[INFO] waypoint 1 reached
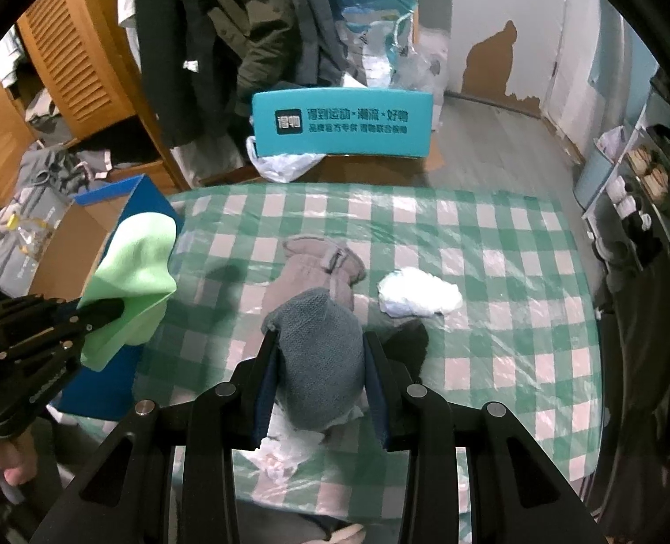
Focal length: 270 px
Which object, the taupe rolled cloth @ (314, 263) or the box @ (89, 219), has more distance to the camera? the box
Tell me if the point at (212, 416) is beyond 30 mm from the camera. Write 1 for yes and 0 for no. 1
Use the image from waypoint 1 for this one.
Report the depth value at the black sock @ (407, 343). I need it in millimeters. roughly 246 mm
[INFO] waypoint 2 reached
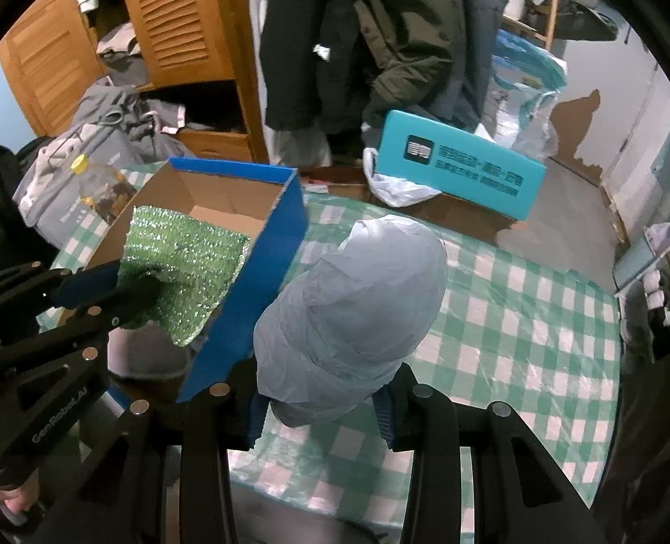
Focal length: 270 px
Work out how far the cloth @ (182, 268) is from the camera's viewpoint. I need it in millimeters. roughly 134 mm
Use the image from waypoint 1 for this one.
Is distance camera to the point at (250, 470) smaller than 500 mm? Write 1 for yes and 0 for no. 1
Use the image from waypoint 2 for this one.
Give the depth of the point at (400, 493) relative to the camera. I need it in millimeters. roughly 217 mm
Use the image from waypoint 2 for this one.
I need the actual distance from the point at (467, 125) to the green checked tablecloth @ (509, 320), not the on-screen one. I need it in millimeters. roughly 361 mm
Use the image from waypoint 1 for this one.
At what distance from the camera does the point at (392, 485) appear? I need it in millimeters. roughly 190 mm
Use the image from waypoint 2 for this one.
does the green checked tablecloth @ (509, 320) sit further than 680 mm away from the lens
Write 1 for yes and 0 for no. 0
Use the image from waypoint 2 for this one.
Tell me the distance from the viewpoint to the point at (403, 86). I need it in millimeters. roughly 386 mm
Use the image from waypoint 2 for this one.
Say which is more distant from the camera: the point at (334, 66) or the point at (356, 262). the point at (334, 66)
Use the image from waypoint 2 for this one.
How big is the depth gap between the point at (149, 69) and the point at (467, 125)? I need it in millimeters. roughly 134 mm
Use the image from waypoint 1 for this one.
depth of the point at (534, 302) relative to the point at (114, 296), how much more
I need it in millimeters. roughly 131 mm
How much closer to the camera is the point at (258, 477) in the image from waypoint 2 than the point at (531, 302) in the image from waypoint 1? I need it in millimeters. 57 mm
